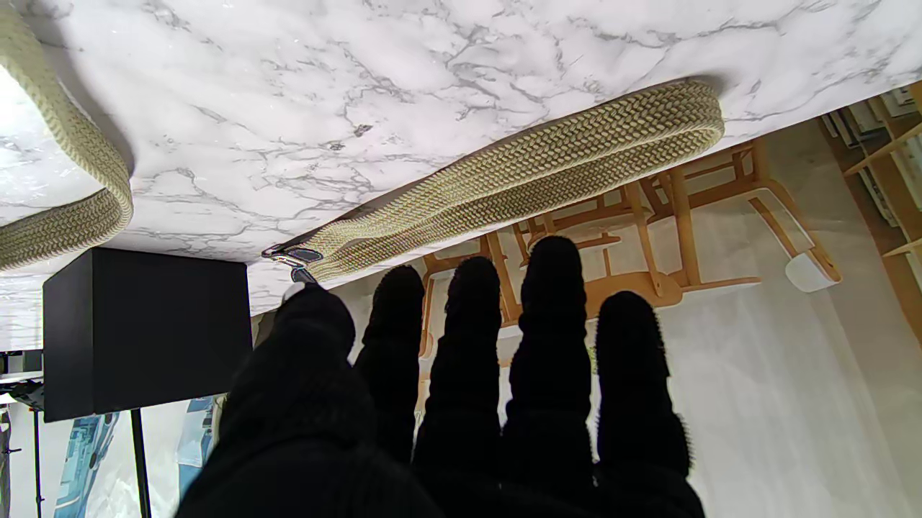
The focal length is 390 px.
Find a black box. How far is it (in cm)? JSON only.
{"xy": [145, 315], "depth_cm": 36.7}
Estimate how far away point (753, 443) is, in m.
0.475
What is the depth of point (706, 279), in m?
0.539
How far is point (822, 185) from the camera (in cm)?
50.9
